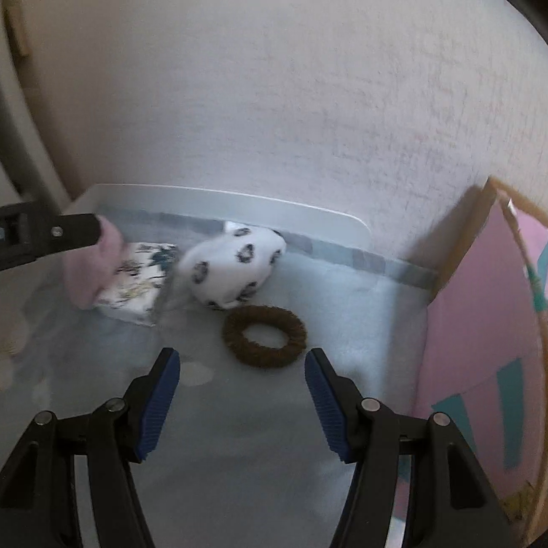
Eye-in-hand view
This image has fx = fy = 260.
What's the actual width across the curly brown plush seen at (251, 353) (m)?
Close to 0.053 m.
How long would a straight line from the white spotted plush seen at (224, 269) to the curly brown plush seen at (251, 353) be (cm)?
That's roughly 5.6 cm.
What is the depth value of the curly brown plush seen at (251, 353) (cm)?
Maybe 15.1 cm.
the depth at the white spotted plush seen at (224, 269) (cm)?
The white spotted plush seen at (224, 269) sits about 16.8 cm away.
